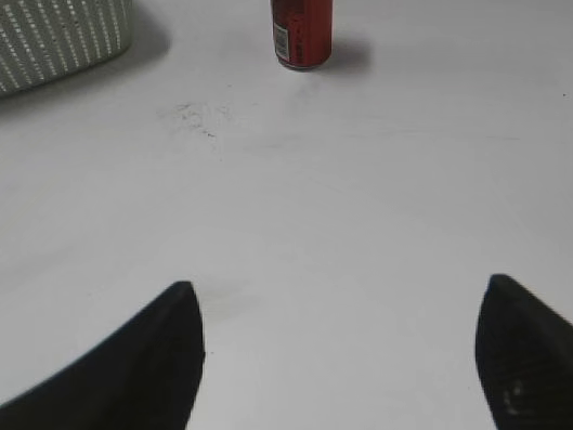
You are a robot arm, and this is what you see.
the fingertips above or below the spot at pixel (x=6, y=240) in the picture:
Below.
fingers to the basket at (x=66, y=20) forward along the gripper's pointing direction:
37.6cm.
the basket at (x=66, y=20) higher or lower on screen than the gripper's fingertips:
Higher.
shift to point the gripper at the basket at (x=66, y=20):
Left by 22.2cm, up by 3.4cm.
